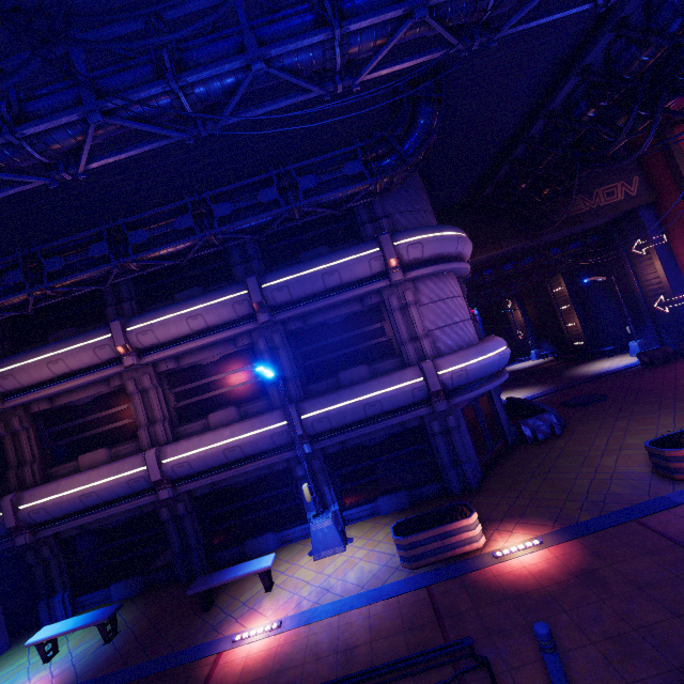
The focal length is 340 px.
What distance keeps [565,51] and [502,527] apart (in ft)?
47.5

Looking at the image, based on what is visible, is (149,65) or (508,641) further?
(508,641)

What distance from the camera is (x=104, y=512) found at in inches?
462

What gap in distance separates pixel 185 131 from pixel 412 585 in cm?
1054

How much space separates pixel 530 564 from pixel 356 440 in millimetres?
6291

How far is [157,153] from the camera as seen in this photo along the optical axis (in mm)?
9625

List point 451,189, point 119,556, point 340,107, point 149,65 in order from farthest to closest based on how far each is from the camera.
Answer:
point 451,189, point 119,556, point 340,107, point 149,65

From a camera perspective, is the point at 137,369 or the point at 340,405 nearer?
the point at 340,405

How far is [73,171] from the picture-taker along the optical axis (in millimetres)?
5961

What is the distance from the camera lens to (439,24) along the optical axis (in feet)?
17.5

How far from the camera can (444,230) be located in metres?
12.5

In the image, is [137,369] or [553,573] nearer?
[553,573]

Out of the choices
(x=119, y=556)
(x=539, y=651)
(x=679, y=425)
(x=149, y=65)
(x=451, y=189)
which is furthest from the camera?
(x=451, y=189)

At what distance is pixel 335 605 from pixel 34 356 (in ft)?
41.2

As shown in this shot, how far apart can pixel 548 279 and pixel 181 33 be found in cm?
3455

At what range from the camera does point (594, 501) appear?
9.01 meters

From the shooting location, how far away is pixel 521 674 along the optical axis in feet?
17.4

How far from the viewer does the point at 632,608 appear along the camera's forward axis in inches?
228

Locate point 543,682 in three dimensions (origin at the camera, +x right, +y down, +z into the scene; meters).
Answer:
(3.00, 5.07, 5.09)

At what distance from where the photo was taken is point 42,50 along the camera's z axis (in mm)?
4488

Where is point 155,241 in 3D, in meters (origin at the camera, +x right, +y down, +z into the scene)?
(-5.34, -2.89, 9.80)

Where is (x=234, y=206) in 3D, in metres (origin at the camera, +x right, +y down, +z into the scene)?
(-3.03, -3.81, 9.63)

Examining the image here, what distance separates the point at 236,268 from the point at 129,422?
7077 mm
